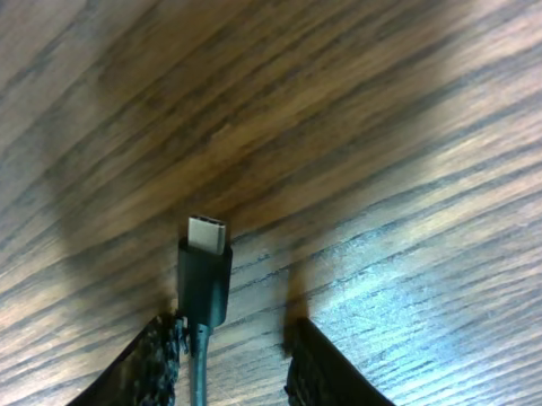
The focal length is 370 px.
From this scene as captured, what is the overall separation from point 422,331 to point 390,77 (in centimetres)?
6.8

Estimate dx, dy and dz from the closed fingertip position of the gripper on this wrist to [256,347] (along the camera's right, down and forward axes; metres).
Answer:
(0.004, 0.006, 0.007)

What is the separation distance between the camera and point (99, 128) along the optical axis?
0.236 feet

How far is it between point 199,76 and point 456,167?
56 millimetres

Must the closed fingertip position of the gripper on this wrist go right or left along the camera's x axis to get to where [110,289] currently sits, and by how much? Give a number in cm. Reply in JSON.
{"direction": "left", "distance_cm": 3.3}

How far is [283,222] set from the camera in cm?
8.4

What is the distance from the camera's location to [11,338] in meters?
0.096

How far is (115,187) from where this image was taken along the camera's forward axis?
78mm

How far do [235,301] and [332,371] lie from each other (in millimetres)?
35

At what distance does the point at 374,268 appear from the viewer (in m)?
0.091

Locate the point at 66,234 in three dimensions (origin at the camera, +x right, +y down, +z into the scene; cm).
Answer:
(-4.8, 0.7, 8.2)

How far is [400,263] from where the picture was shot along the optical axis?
0.298ft

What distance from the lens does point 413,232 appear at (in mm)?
87

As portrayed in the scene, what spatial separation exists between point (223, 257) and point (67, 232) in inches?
1.47

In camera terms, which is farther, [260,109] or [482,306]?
[482,306]

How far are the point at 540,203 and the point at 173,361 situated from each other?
0.302ft

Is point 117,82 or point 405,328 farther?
point 405,328

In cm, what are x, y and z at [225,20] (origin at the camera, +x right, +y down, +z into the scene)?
(-0.8, -3.3, 6.5)

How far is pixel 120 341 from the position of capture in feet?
0.323

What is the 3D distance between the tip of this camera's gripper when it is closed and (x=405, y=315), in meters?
0.044

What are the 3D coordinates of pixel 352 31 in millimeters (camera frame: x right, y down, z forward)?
(15, -31, 67)

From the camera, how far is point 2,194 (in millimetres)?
77

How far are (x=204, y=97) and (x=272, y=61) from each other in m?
0.015

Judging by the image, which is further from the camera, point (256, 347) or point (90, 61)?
point (256, 347)
